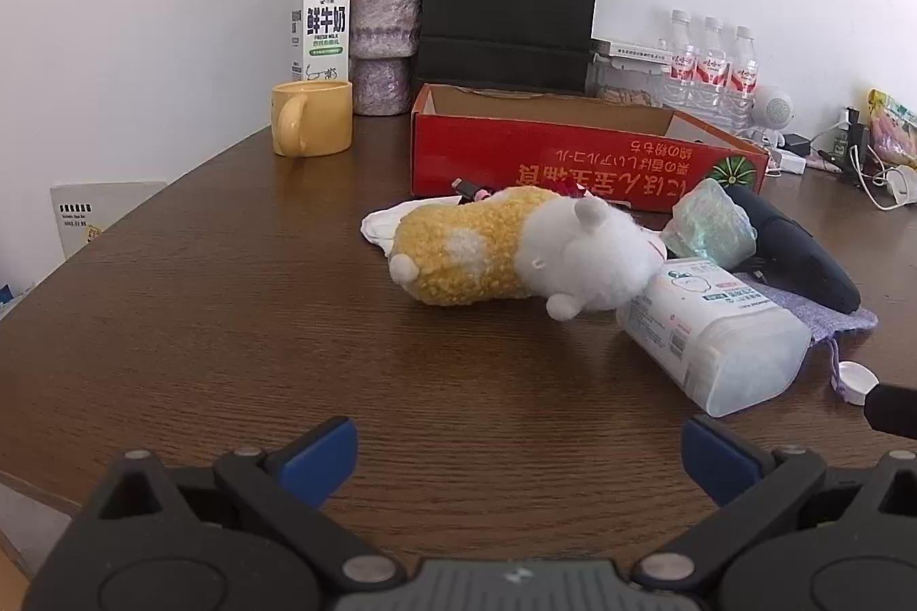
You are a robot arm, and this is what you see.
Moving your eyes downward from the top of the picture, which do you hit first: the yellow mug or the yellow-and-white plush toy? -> the yellow mug
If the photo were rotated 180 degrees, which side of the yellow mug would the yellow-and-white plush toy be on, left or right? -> left
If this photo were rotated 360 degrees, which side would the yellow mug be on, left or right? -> left
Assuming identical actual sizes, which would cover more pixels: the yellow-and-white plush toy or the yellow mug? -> the yellow-and-white plush toy
